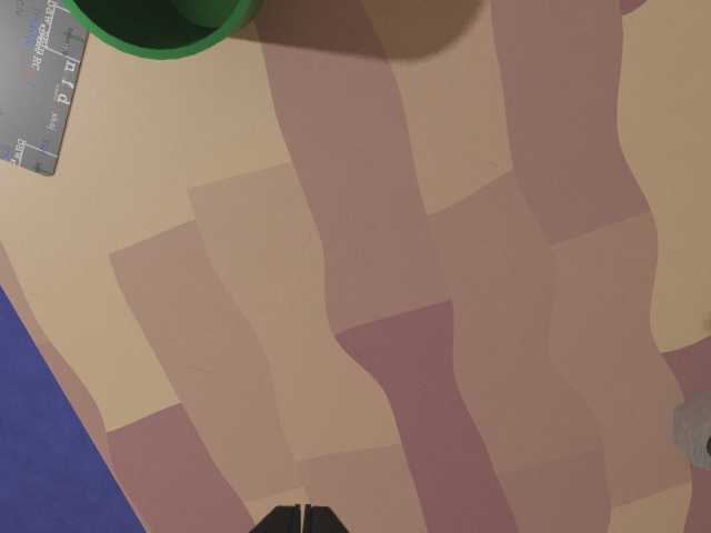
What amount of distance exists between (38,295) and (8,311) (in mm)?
1147

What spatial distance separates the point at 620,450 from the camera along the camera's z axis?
0.33 metres

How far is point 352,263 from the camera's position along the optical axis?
0.29 meters

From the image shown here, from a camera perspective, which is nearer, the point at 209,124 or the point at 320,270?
the point at 209,124

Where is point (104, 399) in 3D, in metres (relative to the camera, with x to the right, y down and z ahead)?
(-0.138, 0.073, 0.313)

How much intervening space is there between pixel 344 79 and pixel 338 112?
0.01m

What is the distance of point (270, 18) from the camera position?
247 millimetres

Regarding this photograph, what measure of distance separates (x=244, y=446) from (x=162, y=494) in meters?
0.06

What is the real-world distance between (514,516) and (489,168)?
0.698 ft

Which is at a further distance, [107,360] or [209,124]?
[107,360]

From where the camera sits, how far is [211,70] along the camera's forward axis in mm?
254

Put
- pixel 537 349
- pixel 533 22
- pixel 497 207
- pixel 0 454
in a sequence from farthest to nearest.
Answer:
pixel 0 454, pixel 537 349, pixel 497 207, pixel 533 22

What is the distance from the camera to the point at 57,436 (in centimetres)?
137.4

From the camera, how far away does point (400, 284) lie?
0.29m

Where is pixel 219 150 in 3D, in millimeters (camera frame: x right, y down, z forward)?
(-64, -55, 266)

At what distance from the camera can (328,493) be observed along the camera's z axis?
0.34m

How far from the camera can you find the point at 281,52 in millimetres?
252
